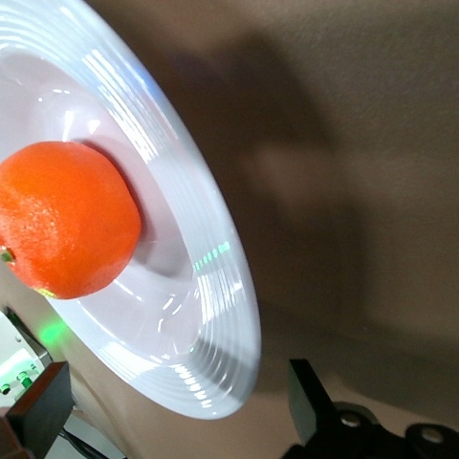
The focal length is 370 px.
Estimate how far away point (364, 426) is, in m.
0.10
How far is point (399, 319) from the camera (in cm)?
11.8
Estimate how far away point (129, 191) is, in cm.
17.2
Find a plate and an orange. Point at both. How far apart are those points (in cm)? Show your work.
Plate: at (29, 72), depth: about 15.4 cm
Orange: at (61, 217), depth: about 14.7 cm
Gap across the image: about 6.3 cm
Depth gap = 15.4 - 14.7 = 0.7 cm
Straight-line distance = sqrt(gap across the image^2 + depth gap^2) = sqrt(6.3^2 + 0.7^2) = 6.3 cm
